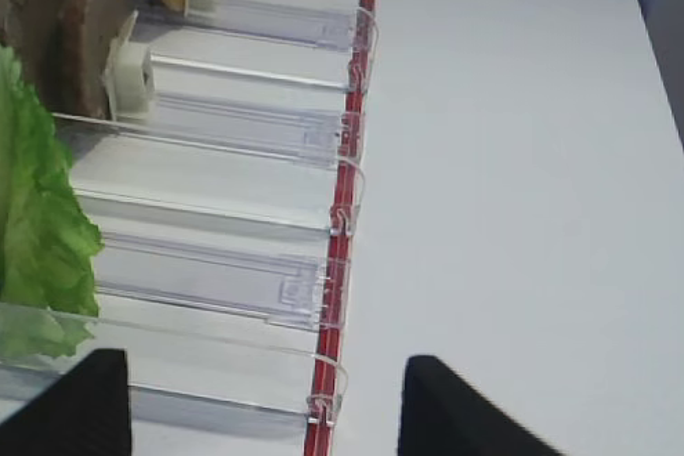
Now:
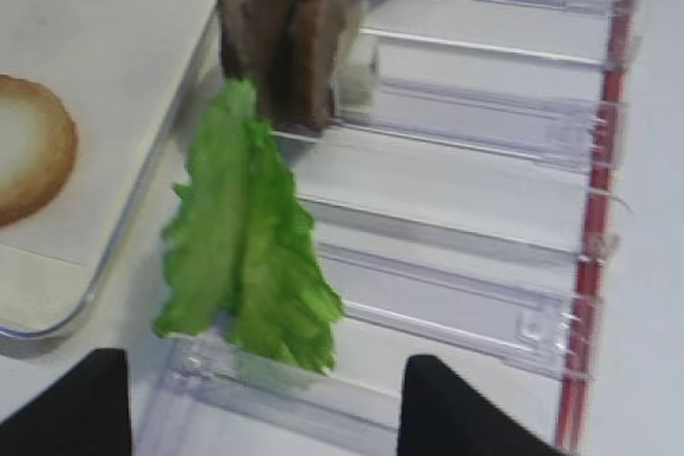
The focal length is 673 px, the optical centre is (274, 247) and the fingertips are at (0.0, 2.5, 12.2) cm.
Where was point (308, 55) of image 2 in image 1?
[76, 40]
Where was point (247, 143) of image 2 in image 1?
[7, 97]
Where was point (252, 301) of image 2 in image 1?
[13, 268]
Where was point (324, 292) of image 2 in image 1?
[83, 227]
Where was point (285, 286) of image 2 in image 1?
[44, 234]
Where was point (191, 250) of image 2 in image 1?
out of view
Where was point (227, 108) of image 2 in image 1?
out of view
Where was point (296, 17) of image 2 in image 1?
[64, 6]
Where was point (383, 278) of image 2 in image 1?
[158, 261]
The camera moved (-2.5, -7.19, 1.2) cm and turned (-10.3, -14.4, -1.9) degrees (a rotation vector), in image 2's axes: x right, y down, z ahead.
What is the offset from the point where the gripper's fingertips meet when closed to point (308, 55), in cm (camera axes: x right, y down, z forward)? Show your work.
Match in image 1: (76, 40)
Lens distortion: small
Corrected for the turn = (76, 40) rotated by (10.3, 14.4, 1.9) degrees = (252, -94)
Disparity in y = -94 - 55 = -149 px
Pixels from centre = -94 - 247 = -341 px
Depth = (focal length × move down - pixels from centre × move ahead) / disparity = (673 × (-7.19) - (-341) × 1.2) / (-149) = (-4838.87 - (-409.2)) / (-149) = -4429.67 / (-149) = 29.7 cm
Right of the camera = (x - centre x) × depth / focal length = (308 - 274) × 29.7 / 673 = 1.5 cm
Down from the camera = (y - centre y) × depth / focal length = (55 - 247) × 29.7 / 673 = -8.5 cm
From the fingertips = (right, down, depth) - fingertips = (1.5, -8.5, 29.7) - (0.0, 2.5, 12.2) = (1.5, -11.0, 17.5) cm
Between the fingers? no
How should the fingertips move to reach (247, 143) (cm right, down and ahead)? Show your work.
Match in image 1: (7, 97)
Lens distortion: small
Corrected for the turn = (7, 97) rotated by (10.3, 14.4, 1.9) degrees = (186, -29)
Disparity in y = -29 - 143 = -172 px
Pixels from centre = -29 - 247 = -276 px
Depth = (focal length × move down - pixels from centre × move ahead) / disparity = (673 × (-7.19) - (-276) × 1.2) / (-172) = (-4838.87 - (-331.2)) / (-172) = -4507.67 / (-172) = 26.2 cm
Right of the camera = (x - centre x) × depth / focal length = (247 - 274) × 26.2 / 673 = -1.1 cm
Down from the camera = (y - centre y) × depth / focal length = (143 - 247) × 26.2 / 673 = -4.0 cm
From the fingertips = (right, down, depth) - fingertips = (-1.1, -4.0, 26.2) - (0.0, 2.5, 12.2) = (-1.1, -6.5, 14.0) cm
Between the fingers? no
